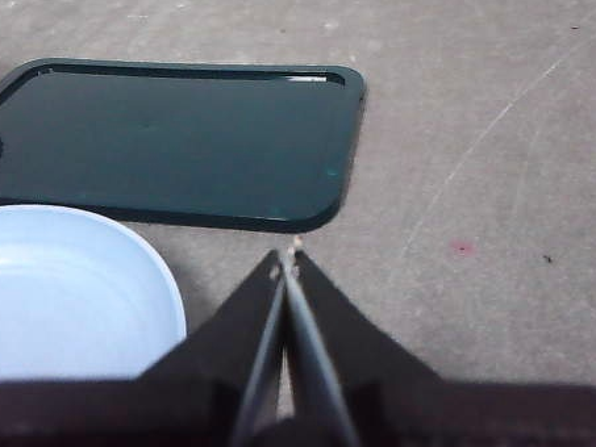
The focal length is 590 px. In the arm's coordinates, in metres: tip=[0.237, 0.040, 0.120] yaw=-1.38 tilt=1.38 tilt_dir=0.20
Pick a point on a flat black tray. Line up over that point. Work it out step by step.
Flat black tray: pixel (150, 140)
Going straight down, the gripper lands: below the picture
Offset right in the picture ~ -0.087 m
Offset up in the picture ~ 0.225 m
Picture right, in the arm's axes = (cos(yaw), sin(yaw)) = (cos(-1.38), sin(-1.38)) = (0.190, -0.982)
Picture up, in the arm's axes = (-sin(yaw), cos(yaw)) = (0.982, 0.190)
Move = offset right * picture right + offset up * picture up = -0.087 * (0.190, -0.982) + 0.225 * (0.982, 0.190) = (0.204, 0.128) m
Goal = tip + move = (0.237, 0.040) + (0.204, 0.128) = (0.441, 0.168) m
Length of the move = sqrt(0.204**2 + 0.128**2) = 0.241 m
Lined up to begin with (within 0.02 m)? 0.241 >= 0.02, so no
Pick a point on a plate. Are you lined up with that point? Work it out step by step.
Plate: pixel (12, 284)
Going straight down, the gripper lands: below the picture
Offset right in the picture ~ -0.136 m
Offset up in the picture ~ 0.120 m
Picture right, in the arm's axes = (cos(yaw), sin(yaw)) = (cos(-1.38), sin(-1.38)) = (0.190, -0.982)
Picture up, in the arm's axes = (-sin(yaw), cos(yaw)) = (0.982, 0.190)
Move = offset right * picture right + offset up * picture up = -0.136 * (0.190, -0.982) + 0.120 * (0.982, 0.190) = (0.092, 0.156) m
Goal = tip + move = (0.237, 0.040) + (0.092, 0.156) = (0.329, 0.196) m
Length of the move = sqrt(0.092**2 + 0.156**2) = 0.181 m
Lined up (within 0.02 m)? 0.181 >= 0.02, so no
